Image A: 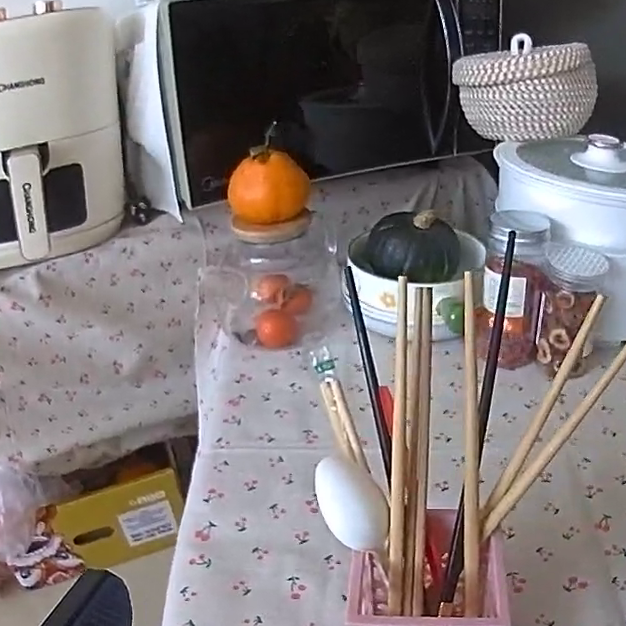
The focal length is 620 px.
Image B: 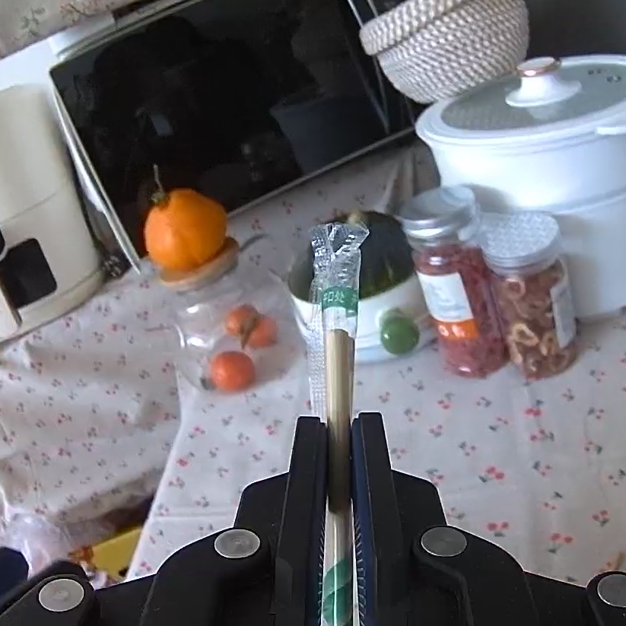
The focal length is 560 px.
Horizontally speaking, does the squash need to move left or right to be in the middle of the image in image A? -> left
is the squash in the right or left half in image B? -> left
